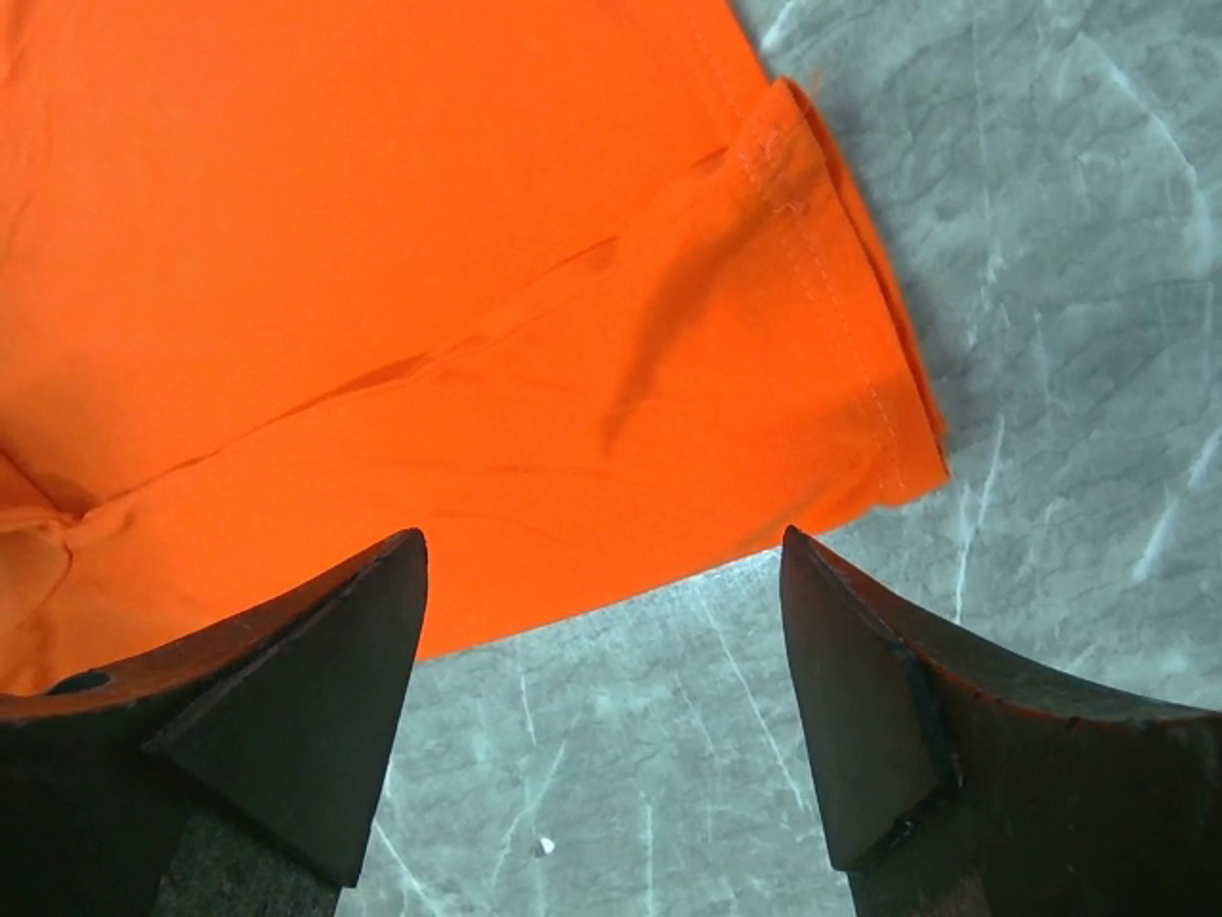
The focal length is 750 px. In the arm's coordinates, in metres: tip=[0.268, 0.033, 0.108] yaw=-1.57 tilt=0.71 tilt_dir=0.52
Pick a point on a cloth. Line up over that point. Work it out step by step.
Cloth: at (524, 281)
Spot straight below the gripper: (731, 440)
Error right in the picture ≈ -0.073 m
Error up in the picture ≈ 0.046 m
Picture right, in the arm's axes = (cos(yaw), sin(yaw)) = (cos(-1.57), sin(-1.57)) = (0.001, -1.000)
Picture up, in the arm's axes = (-sin(yaw), cos(yaw)) = (1.000, 0.001)
Move = error right × picture right + error up × picture up = -0.073 × (0.001, -1.000) + 0.046 × (1.000, 0.001) = (0.046, 0.073) m
Goal = tip + move = (0.268, 0.033) + (0.046, 0.073) = (0.314, 0.106) m
Length of the move = √(0.046² + 0.073²) = 0.086 m
Lined up before the move (within 0.02 m)? 0.086 ≥ 0.02, so no
